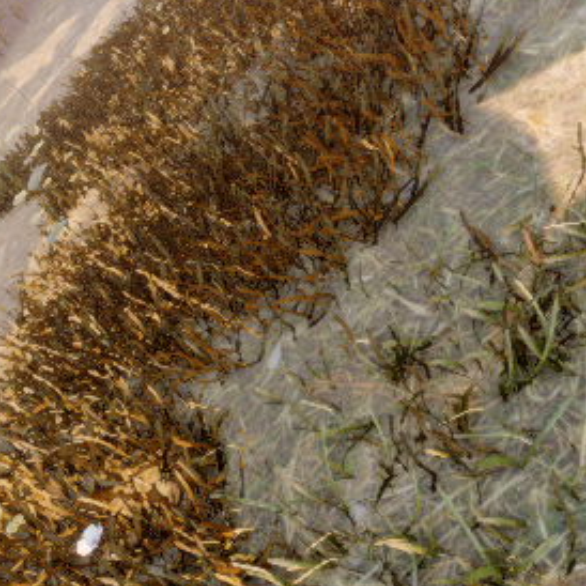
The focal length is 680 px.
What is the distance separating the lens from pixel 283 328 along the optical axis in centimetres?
456

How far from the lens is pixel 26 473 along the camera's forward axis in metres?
5.44

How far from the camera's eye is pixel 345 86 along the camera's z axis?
6.27 meters

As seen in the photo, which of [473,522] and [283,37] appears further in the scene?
[283,37]

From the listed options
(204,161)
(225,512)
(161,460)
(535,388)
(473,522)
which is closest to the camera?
(473,522)

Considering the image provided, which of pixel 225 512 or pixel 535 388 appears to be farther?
pixel 225 512

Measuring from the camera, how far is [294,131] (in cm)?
592

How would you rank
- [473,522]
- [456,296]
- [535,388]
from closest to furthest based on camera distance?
[473,522], [535,388], [456,296]

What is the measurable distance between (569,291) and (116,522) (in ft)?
9.51

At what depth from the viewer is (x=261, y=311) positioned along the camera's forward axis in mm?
4875

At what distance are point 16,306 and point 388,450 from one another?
20.5 feet

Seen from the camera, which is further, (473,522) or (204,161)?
(204,161)

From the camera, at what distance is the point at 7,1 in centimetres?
2348

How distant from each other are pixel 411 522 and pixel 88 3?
1858 cm

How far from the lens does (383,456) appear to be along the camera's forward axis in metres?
3.23

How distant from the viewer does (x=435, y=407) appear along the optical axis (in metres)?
3.22

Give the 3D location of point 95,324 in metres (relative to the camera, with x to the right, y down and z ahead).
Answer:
(-1.64, 0.32, 5.98)

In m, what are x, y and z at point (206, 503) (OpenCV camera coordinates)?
(-0.51, 1.25, 3.91)

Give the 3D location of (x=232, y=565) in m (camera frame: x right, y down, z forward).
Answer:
(-0.31, 1.38, 3.27)

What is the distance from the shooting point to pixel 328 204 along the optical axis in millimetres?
5136

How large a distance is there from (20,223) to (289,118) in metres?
6.46

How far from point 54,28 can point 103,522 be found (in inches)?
728

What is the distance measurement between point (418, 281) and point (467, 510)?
1.54 meters
